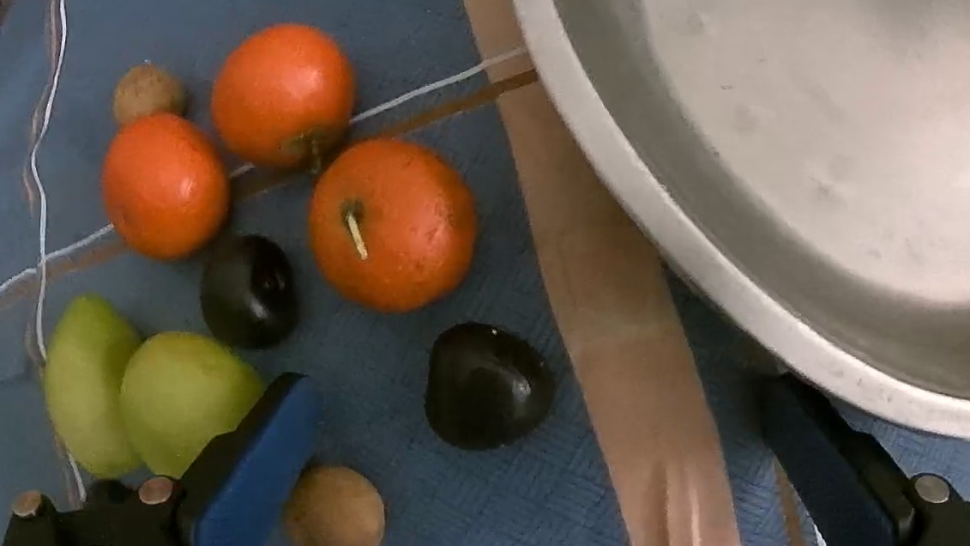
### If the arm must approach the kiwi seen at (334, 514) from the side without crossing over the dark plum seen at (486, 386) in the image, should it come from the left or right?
left

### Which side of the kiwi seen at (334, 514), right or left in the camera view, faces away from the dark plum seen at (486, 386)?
left

